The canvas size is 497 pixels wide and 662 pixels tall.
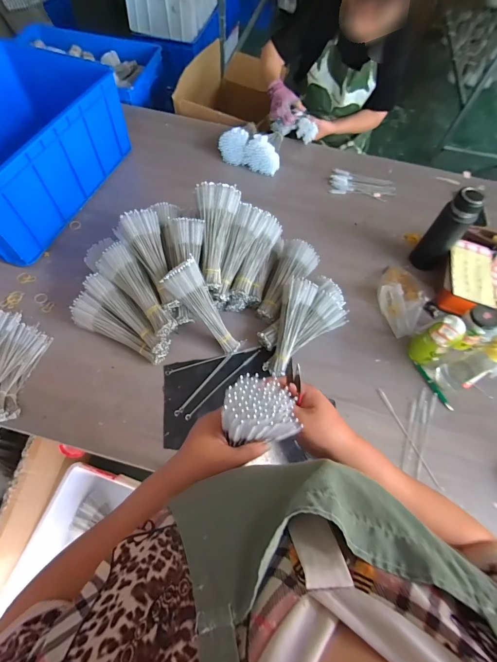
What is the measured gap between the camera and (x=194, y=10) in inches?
71.19

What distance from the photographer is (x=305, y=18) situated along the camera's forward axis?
1.162 m

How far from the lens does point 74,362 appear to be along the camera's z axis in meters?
0.782

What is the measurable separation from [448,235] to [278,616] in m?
0.930

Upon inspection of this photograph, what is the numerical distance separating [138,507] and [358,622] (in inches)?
9.62

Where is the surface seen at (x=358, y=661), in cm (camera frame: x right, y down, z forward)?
(5.8, 17.5, 17.2)

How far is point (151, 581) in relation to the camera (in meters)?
0.226

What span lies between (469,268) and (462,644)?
93.7cm

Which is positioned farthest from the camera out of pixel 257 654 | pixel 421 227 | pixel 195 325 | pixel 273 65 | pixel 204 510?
pixel 273 65

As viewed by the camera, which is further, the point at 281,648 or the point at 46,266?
the point at 46,266

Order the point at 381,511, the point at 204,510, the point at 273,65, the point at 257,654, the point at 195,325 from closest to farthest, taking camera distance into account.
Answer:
the point at 257,654
the point at 381,511
the point at 204,510
the point at 195,325
the point at 273,65

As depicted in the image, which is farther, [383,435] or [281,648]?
[383,435]

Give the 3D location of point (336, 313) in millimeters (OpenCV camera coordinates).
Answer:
(218, -43, 808)

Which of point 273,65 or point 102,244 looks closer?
point 102,244

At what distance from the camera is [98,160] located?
101.0 centimetres

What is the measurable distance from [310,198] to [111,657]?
1142 millimetres

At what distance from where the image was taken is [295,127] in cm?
116.2

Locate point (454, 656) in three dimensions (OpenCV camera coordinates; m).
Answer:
(0.109, 0.173, 0.173)

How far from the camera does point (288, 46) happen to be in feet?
4.105

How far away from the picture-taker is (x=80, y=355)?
0.792m

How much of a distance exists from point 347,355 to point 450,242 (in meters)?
0.429

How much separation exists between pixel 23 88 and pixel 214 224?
2.872 feet

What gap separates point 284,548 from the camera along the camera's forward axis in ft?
0.765
